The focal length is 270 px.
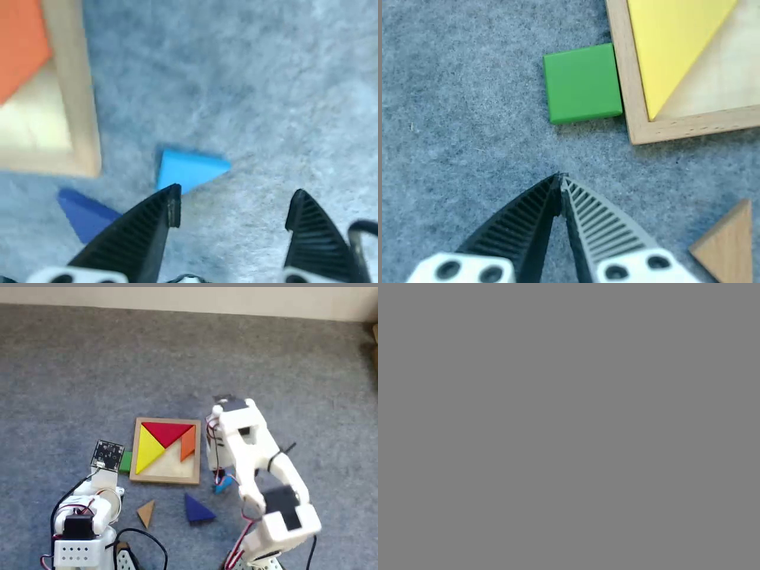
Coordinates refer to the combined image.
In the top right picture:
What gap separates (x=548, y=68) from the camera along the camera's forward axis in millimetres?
126

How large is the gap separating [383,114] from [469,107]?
4.9cm

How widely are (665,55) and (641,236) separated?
0.264ft

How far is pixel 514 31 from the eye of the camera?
140 millimetres

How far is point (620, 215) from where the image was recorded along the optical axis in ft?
0.304

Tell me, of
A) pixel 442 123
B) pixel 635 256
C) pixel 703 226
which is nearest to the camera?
pixel 635 256

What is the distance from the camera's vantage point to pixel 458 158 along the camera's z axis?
0.138 metres

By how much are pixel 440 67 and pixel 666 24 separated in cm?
11.6

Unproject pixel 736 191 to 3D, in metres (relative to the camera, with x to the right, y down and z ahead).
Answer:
(0.074, 0.023, 0.120)

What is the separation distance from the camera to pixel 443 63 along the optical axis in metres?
0.144

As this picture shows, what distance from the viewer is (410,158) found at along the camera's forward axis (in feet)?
0.464

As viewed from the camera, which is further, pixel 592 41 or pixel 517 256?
pixel 592 41

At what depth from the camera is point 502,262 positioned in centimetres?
7.2

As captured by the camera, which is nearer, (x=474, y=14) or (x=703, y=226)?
(x=703, y=226)

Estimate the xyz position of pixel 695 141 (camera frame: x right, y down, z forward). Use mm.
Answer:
(58, 0, 124)

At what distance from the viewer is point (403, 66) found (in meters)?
0.146

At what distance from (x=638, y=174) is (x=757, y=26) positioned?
0.089 m

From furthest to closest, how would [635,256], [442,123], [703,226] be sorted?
[442,123] > [703,226] > [635,256]

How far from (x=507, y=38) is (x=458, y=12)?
33 mm

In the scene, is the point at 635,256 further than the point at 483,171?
No

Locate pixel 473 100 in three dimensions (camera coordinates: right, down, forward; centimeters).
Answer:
(-5.1, -2.2, 14.0)

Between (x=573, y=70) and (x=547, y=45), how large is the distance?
2.5 centimetres

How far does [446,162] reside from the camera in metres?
0.139
